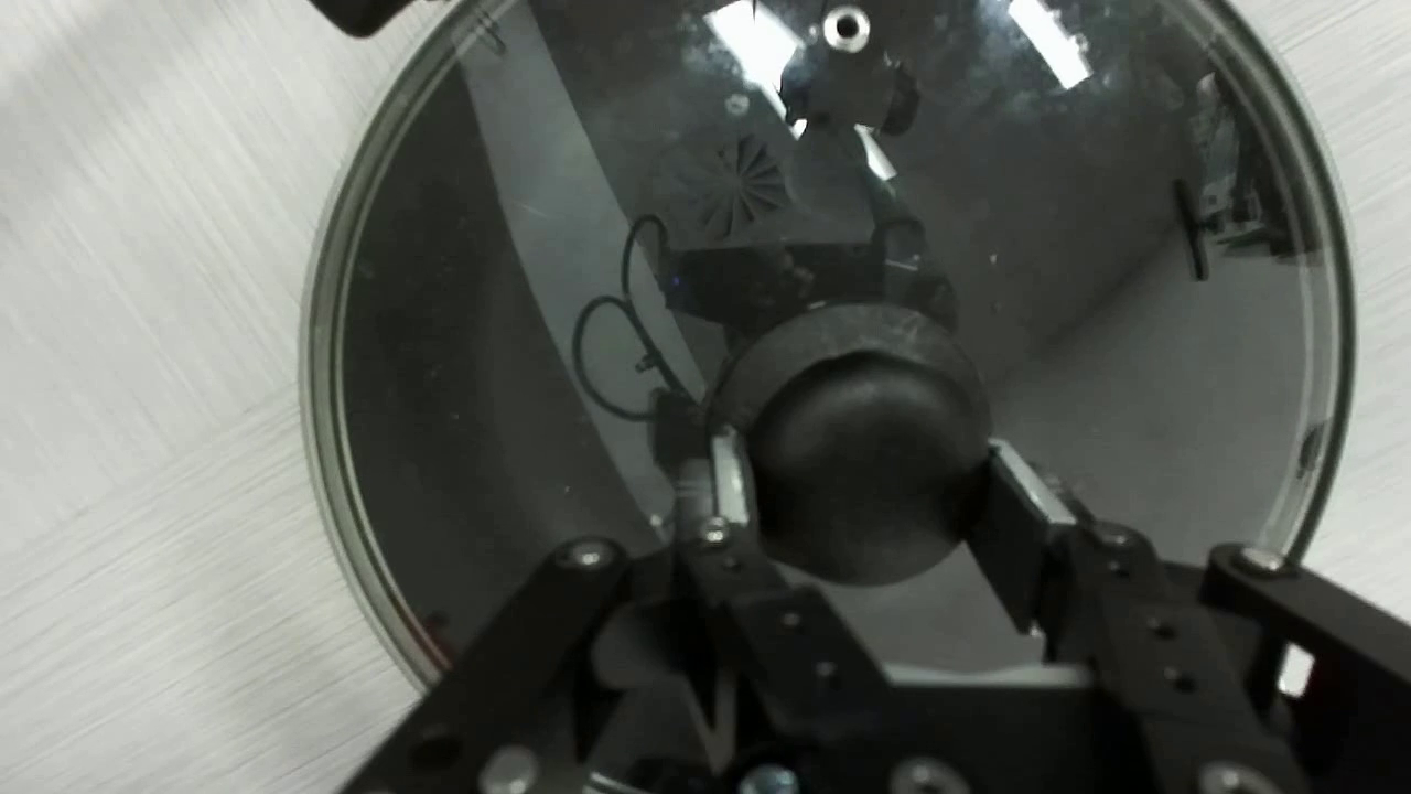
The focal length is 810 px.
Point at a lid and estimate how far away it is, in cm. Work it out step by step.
Location: (1026, 167)
Edge pixels: (305, 362), (1338, 211)
Size in pixels = √((1338 − 305)² + (362 − 211)²) = 1044 px
Actual size ≈ 24.6 cm
Distance = focal length × actual size ÷ size in pixels = 810 × 24.6 ÷ 1044 = 19.1 cm
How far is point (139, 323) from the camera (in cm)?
29.9
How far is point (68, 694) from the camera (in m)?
0.33
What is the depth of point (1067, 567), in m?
0.12
